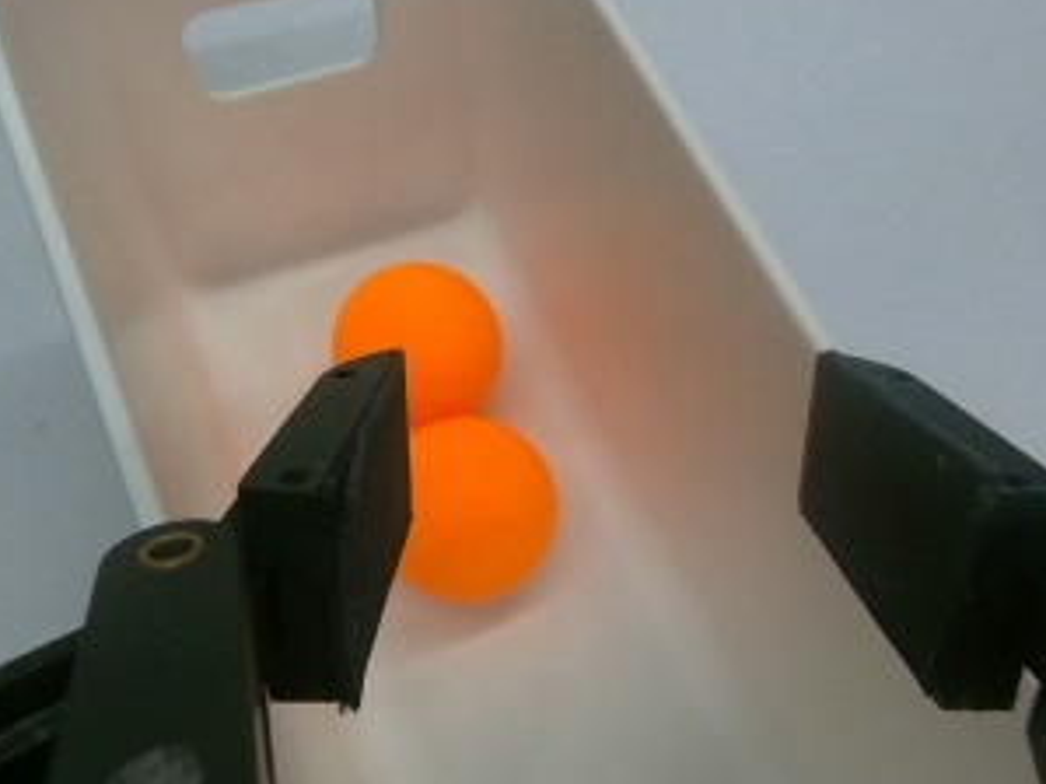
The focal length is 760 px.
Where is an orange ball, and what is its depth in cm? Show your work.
Pixel: (477, 547)
Edges: (473, 598), (489, 420)
Size in pixels = √((489 - 473)² + (598 - 420)²) = 179 px
True size ≈ 4.0 cm
Distance from the camera = focal length × true size / size in pixels = 760 × 4.0 / 179 = 17.0 cm
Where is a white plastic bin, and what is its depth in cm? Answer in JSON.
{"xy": [676, 684], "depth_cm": 18.3}
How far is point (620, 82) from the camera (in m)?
0.135
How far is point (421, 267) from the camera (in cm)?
18.0
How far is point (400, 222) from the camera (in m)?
0.215
